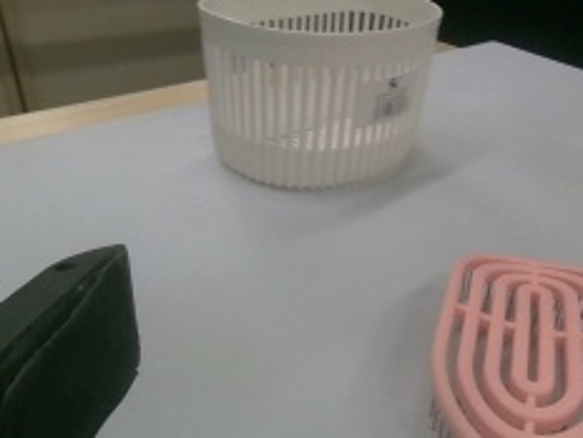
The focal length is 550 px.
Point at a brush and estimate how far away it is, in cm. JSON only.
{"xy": [531, 388], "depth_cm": 18.6}
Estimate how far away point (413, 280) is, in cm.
28.5
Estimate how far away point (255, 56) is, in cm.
29.9
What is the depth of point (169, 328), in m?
0.244
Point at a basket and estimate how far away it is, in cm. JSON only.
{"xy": [320, 86], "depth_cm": 30.5}
